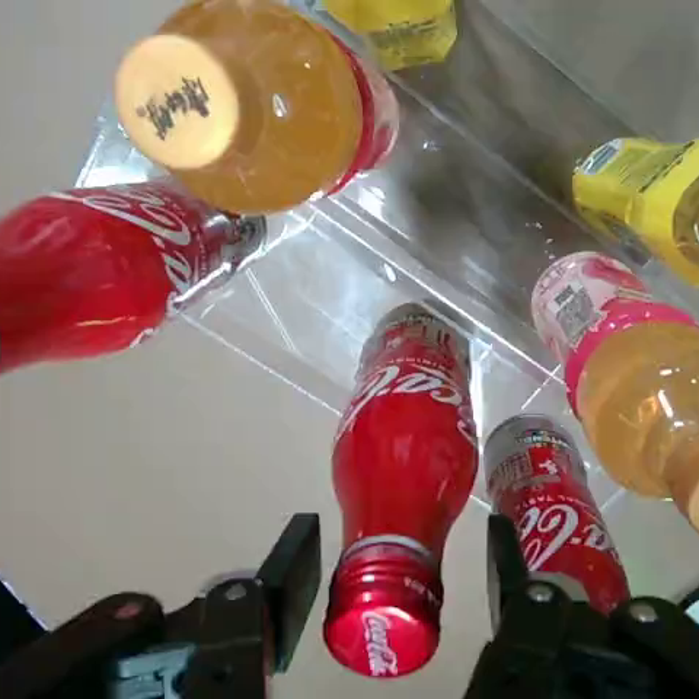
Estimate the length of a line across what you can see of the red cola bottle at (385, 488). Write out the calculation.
Real span ~ 4.1 cm
Edges: (334, 478), (464, 504)
Apparent span = sqrt((464 - 334)**2 + (504 - 478)**2) = 133 px
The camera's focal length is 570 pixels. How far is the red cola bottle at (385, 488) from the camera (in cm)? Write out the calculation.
Distance from the camera = focal length * real span / apparent span = 570 * 4.1 / 133 = 17.6 cm
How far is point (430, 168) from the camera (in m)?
0.413
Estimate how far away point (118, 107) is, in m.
0.128
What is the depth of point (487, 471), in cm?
30.6
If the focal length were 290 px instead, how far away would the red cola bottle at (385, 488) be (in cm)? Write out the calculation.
Distance from the camera = focal length * real span / apparent span = 290 * 4.1 / 133 = 8.9 cm
